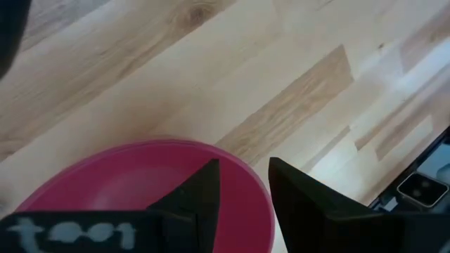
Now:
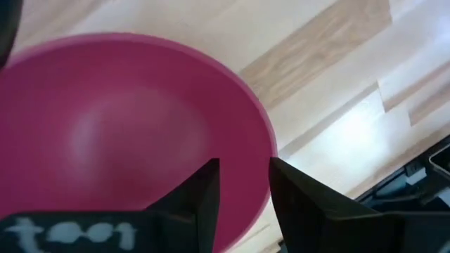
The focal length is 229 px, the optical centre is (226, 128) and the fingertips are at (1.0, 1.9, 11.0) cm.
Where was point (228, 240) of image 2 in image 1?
out of view
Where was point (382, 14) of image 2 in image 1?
[347, 74]
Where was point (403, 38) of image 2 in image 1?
[364, 91]
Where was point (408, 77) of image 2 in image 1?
[372, 121]
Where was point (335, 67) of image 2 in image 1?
[317, 116]
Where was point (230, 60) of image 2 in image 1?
[225, 120]
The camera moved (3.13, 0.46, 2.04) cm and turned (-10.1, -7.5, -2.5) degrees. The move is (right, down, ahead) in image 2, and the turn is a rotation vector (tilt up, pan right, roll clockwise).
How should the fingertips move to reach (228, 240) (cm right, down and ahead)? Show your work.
Same point in image 1: out of view, so can't triangulate
Estimated depth: about 14.9 cm
Right of the camera = (x - centre x) * depth / focal length = (228 - 226) * 14.9 / 229 = 0.1 cm
Down from the camera = (y - centre y) * depth / focal length = (240 - 128) * 14.9 / 229 = 7.3 cm
From the fingertips = (right, down, depth) - fingertips = (0.1, 7.3, 14.9) - (1.0, 1.9, 11.0) = (-0.9, 5.4, 3.9) cm
Between the fingers? no
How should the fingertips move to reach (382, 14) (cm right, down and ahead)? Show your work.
Same point in image 1: (347, 74)
Lens distortion: small
With the camera's turn undone = (347, 74) rotated by (10.1, 7.5, 2.5) degrees = (401, 29)
Disparity in x = 401 - 382 = 19 px
Pixels from centre = 401 - 226 = 175 px
Depth = (focal length * move right - pixels from centre * move ahead) / disparity = (229 * 3.13 - 175 * 2.04) / 19 = (716.77 - 357) / 19 = 359.77 / 19 = 18.9 cm
Right of the camera: about 13.0 cm
Down from the camera: about -9.6 cm
From the fingertips = (right, down, depth) - fingertips = (13.0, -9.6, 18.9) - (1.0, 1.9, 11.0) = (12.0, -11.5, 7.9) cm
Between the fingers? no
